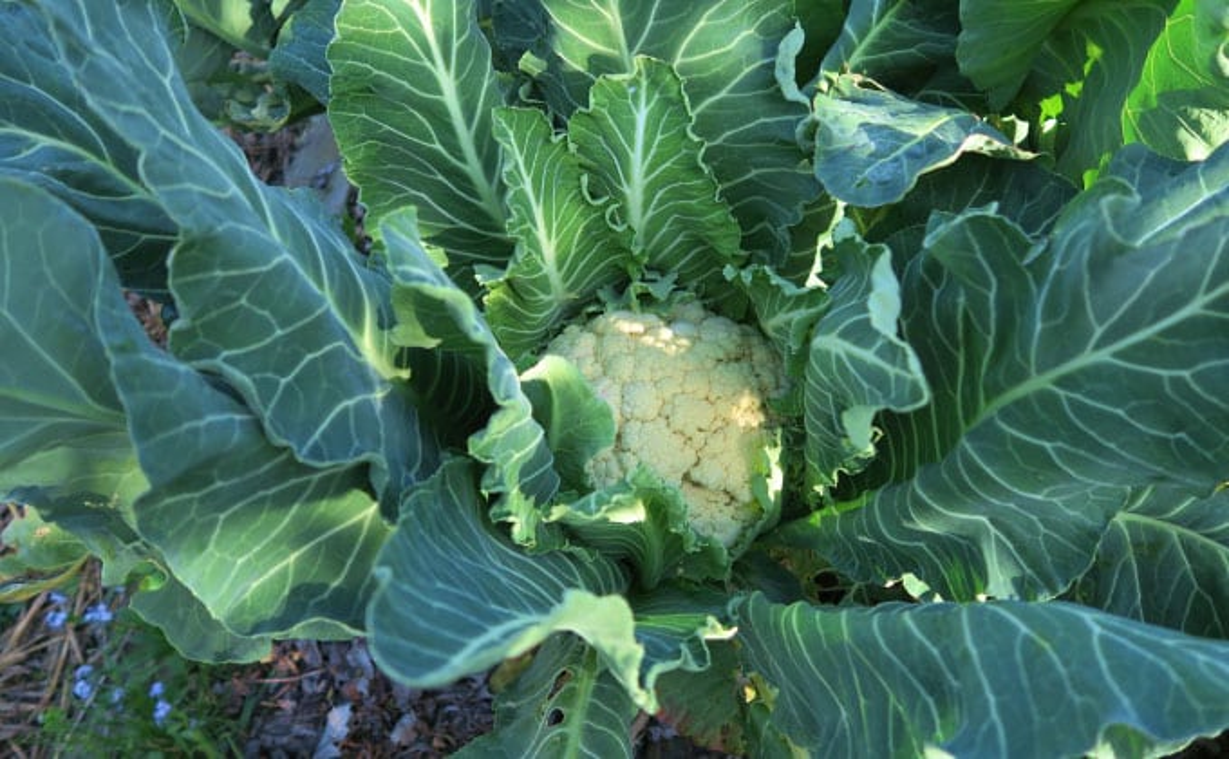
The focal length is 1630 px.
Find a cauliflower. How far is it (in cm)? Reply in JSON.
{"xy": [684, 407], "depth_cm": 107.6}
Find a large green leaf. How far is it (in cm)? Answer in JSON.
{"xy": [241, 501], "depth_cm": 89.0}
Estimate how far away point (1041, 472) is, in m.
0.89
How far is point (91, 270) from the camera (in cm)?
84.7
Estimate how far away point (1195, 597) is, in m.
1.01
